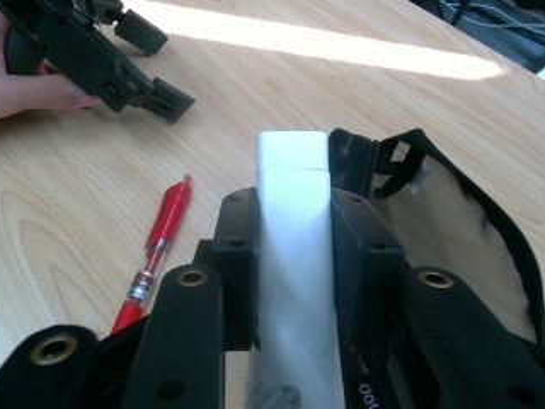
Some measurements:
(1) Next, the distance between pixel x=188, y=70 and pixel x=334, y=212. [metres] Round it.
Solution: 0.27 metres
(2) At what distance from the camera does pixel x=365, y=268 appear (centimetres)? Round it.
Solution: 8 centimetres
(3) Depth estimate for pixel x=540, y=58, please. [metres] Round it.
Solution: 1.61 metres
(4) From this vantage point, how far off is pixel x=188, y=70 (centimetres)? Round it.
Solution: 33 centimetres
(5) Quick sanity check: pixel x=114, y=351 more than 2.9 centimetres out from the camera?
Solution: yes
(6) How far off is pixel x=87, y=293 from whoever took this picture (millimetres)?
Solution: 206 millimetres
